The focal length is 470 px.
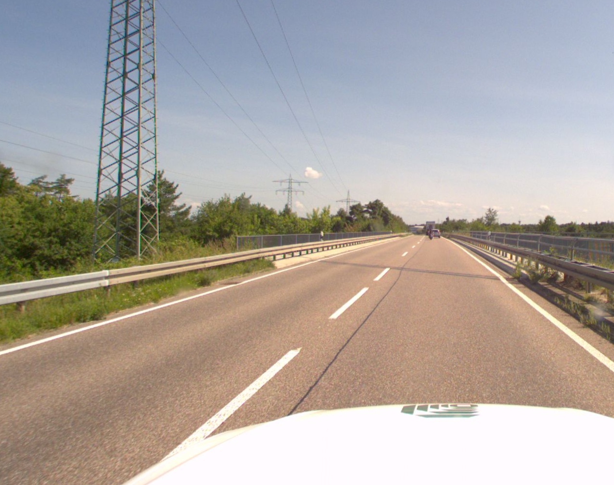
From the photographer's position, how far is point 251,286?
1446 cm

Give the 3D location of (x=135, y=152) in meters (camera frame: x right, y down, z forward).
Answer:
(-11.52, -6.44, 38.09)

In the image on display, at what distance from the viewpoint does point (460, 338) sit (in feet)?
21.0

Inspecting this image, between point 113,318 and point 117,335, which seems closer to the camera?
point 117,335

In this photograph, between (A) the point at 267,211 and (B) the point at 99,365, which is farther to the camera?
(A) the point at 267,211

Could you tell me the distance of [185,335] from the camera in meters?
8.07

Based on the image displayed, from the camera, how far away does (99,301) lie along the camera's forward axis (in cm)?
1076

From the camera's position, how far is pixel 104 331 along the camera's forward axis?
28.4ft

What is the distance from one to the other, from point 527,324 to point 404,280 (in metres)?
7.03

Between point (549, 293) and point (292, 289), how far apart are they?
21.7 ft

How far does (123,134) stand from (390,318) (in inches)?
1463

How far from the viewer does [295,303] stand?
34.8ft

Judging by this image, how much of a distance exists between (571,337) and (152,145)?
3860 cm

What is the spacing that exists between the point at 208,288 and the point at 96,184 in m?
27.8

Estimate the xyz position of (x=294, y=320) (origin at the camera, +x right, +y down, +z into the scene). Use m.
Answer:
(-0.10, 1.35, 8.62)

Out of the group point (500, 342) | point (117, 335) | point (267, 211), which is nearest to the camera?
point (500, 342)

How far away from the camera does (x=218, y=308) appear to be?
1049 cm

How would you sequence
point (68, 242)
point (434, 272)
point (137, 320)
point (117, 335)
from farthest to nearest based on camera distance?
point (68, 242) > point (434, 272) > point (137, 320) > point (117, 335)

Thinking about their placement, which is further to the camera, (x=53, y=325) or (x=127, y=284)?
(x=127, y=284)

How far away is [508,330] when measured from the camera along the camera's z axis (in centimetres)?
664

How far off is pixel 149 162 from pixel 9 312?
109 ft

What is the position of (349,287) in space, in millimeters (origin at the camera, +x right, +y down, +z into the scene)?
(1273, 1209, 13025)

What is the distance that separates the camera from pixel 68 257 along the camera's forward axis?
149 feet
